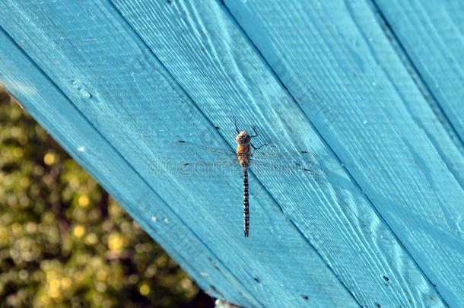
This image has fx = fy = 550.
Give the depth of the dragonfly relative to the camera. In cm, please. 34.3 centimetres.
Estimate how far from the lens the spot at pixel (335,149) is. In cm, please. 30.4 centimetres.
Depth to the spot at pixel (287,49), please. In cm, please. 28.3 centimetres.
the depth at the spot at pixel (429,241) in cm? 31.0 centimetres.
how far away is the spot at pixel (417,154) from the camera in this shot
In cm, please. 28.5 centimetres.
Judging from the image, how far is the spot at pixel (335,149) from the dragonfly at pixel (250,162) in cm? 6.1 centimetres.
What is the direct line distance between the spot at pixel (287,49) and the spot at pixel (429,241) in cm? 13.4 centimetres.
